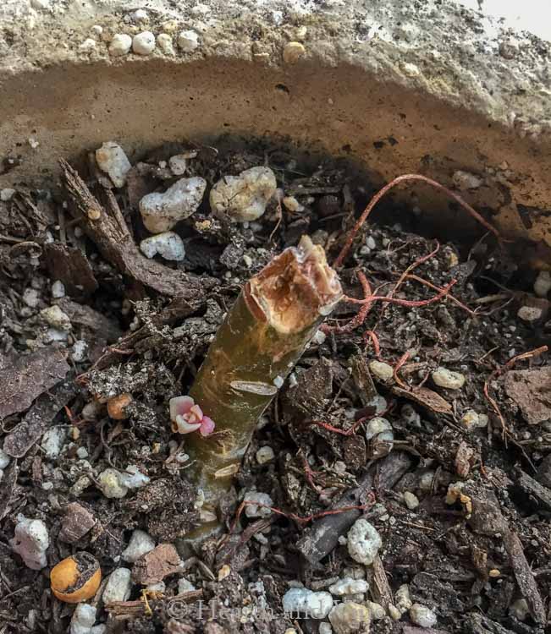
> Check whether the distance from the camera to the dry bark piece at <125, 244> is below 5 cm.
nope
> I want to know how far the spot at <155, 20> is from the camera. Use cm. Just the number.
9.4
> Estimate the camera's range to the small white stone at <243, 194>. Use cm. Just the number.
9.9
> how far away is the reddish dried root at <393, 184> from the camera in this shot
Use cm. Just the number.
9.9
